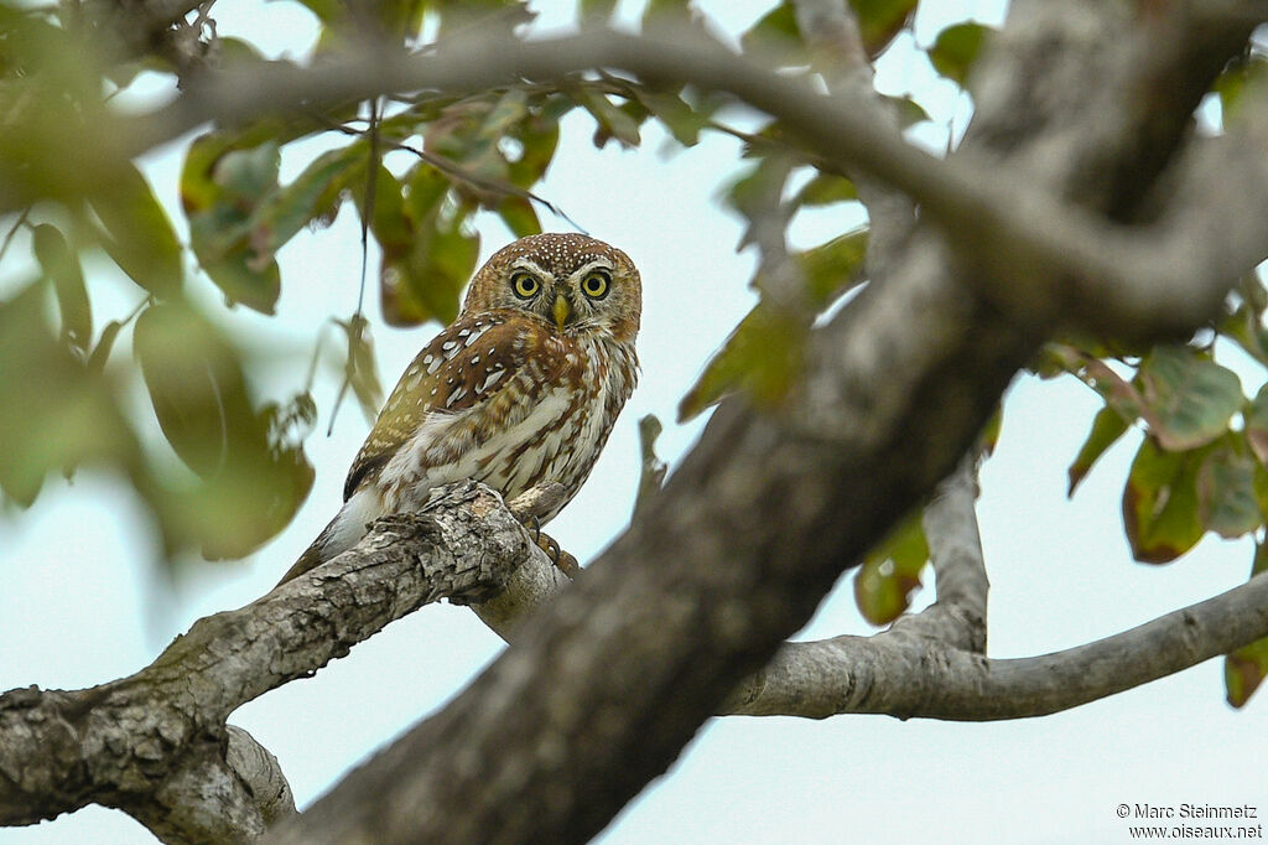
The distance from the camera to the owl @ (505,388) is 71.2cm.
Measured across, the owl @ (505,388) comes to 7.1cm.
